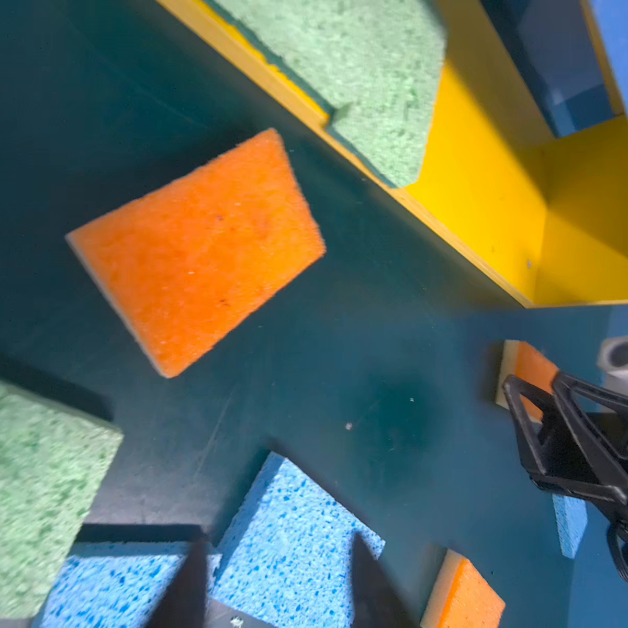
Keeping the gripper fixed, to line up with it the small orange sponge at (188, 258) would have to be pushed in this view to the right.
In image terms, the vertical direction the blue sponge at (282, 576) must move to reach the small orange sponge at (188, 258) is up.
